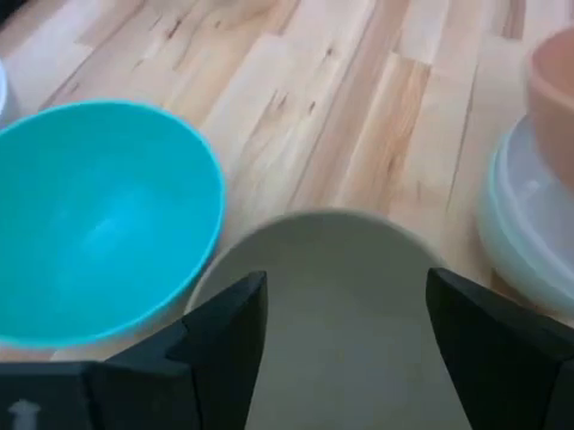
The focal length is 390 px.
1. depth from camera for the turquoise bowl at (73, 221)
Around 27.0cm.
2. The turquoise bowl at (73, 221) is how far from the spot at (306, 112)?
~20.7cm
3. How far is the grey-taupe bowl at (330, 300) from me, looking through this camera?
Roughly 25.5cm.
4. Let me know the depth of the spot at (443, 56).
Estimated at 39.7cm.
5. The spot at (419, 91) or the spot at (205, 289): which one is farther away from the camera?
The spot at (419, 91) lies farther out.
